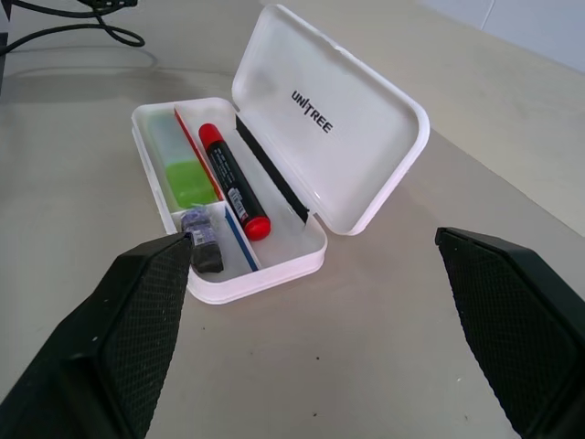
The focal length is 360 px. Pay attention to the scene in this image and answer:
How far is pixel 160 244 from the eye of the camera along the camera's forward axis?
8.6 cm

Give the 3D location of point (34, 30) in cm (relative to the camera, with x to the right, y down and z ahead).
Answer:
(-30.1, -22.4, 42.4)

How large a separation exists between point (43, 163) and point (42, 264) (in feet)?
0.326

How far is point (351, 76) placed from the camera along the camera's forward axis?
21.3 centimetres

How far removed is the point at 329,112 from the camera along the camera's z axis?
227 mm

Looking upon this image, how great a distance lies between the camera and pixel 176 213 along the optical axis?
21.8cm

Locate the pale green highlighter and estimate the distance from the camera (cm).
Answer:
[182,165], 24.8 cm

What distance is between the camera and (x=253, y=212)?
220 millimetres

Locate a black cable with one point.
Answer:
(88, 26)

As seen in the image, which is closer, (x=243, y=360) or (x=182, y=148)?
(x=243, y=360)

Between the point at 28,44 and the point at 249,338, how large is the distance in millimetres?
433

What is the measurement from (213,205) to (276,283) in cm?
6.5

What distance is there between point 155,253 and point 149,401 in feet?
0.097

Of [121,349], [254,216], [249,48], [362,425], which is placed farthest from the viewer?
[249,48]

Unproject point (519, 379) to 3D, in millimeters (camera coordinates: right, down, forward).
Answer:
(44, 30, 67)

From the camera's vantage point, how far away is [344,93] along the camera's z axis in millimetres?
217

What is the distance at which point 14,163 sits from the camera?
9.98 inches

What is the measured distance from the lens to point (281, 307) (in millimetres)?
195

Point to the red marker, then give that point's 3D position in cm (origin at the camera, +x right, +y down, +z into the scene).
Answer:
(232, 182), at (-3.6, -2.4, 23.9)

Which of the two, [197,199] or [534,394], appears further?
[197,199]
